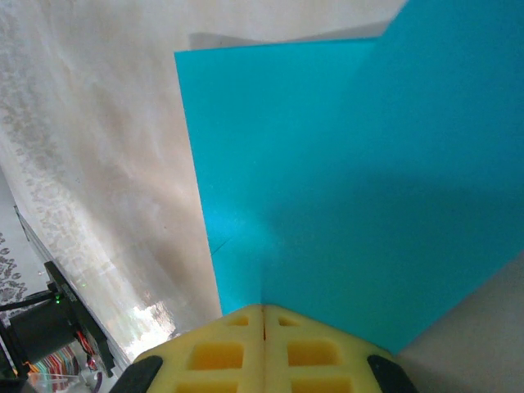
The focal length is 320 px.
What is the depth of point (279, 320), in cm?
8.1
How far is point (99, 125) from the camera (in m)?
0.139
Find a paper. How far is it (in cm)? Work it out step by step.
Position in the image: (328, 164)
Edge pixels: (351, 40), (406, 344)
Size in pixels = sqrt((406 - 351)^2 + (344 - 40)^2) = 309 px
True size ≈ 5.7 cm
Distance = focal length * true size / size in pixels = 320 * 5.7 / 309 = 5.9 cm
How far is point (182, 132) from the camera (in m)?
0.093
